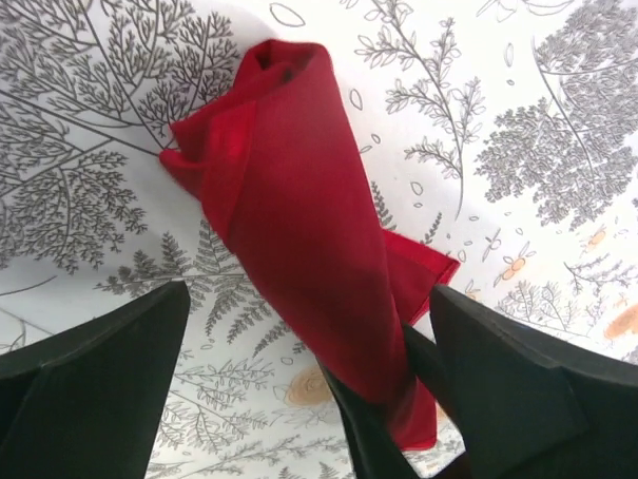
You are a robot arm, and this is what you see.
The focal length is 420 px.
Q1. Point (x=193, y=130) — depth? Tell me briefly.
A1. Point (x=193, y=130) sits about 11.8cm away.

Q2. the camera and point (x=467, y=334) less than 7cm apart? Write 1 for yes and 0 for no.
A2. 0

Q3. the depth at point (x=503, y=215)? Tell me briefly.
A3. Approximately 20.8cm.

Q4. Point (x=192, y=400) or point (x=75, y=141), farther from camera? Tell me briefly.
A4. That would be point (x=192, y=400).

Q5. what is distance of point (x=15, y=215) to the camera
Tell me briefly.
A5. Roughly 12.2cm.

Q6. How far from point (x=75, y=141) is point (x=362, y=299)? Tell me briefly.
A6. Just about 10.2cm.

